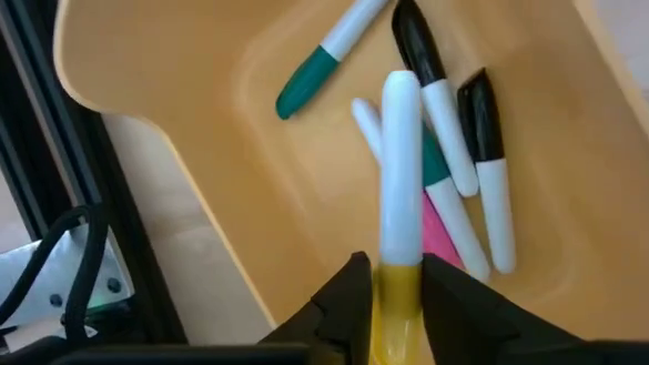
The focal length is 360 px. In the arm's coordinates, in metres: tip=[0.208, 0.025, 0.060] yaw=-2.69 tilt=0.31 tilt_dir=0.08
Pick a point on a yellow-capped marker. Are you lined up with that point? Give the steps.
Yellow-capped marker: pixel (398, 266)
Spot straight below the gripper: (391, 266)
Offset right in the picture ≈ 0.005 m
Offset up in the picture ≈ 0.005 m
Picture right, in the arm's axes = (cos(yaw), sin(yaw)) = (cos(-2.69), sin(-2.69)) = (-0.900, -0.436)
Picture up, in the arm's axes = (-sin(yaw), cos(yaw)) = (0.436, -0.900)
Move = offset right × picture right + offset up × picture up = 0.005 × (-0.900, -0.436) + 0.005 × (0.436, -0.900) = (-0.002, -0.007) m
Goal = tip + move = (0.208, 0.025) + (-0.002, -0.007) = (0.206, 0.018) m
Distance to move = √((-0.002)² + (-0.007)²) = 0.007 m
Lined up (within 0.02 m)? 0.007 < 0.02, so yes
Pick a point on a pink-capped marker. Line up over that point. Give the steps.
Pink-capped marker: pixel (445, 246)
Spot straight below the gripper: (391, 266)
Offset right in the picture ≈ 0.014 m
Offset up in the picture ≈ -0.011 m (as if seen from straight overhead; perspective puts the point's pixel above the landing spot)
Picture right, in the arm's axes = (cos(yaw), sin(yaw)) = (cos(-2.69), sin(-2.69)) = (-0.900, -0.436)
Picture up, in the arm's axes = (-sin(yaw), cos(yaw)) = (0.436, -0.900)
Move = offset right × picture right + offset up × picture up = 0.014 × (-0.900, -0.436) + (-0.011) × (0.436, -0.900) = (-0.017, 0.004) m
Goal = tip + move = (0.208, 0.025) + (-0.017, 0.004) = (0.191, 0.029) m
Distance to move = √((-0.017)² + 0.004²) = 0.017 m
Lined up before the move (within 0.02 m)? 0.017 < 0.02, so yes
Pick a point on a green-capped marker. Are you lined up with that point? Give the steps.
Green-capped marker: pixel (322, 61)
Spot straight below the gripper: (391, 266)
Offset right in the picture ≈ -0.044 m
Offset up in the picture ≈ 0.069 m
Picture right, in the arm's axes = (cos(yaw), sin(yaw)) = (cos(-2.69), sin(-2.69)) = (-0.900, -0.436)
Picture up, in the arm's axes = (-sin(yaw), cos(yaw)) = (0.436, -0.900)
Move = offset right × picture right + offset up × picture up = -0.044 × (-0.900, -0.436) + 0.069 × (0.436, -0.900) = (0.070, -0.043) m
Goal = tip + move = (0.208, 0.025) + (0.070, -0.043) = (0.278, -0.018) m
Distance to move = √(0.070² + (-0.043)²) = 0.082 m
Lined up (within 0.02 m)? 0.082 ≥ 0.02, so no
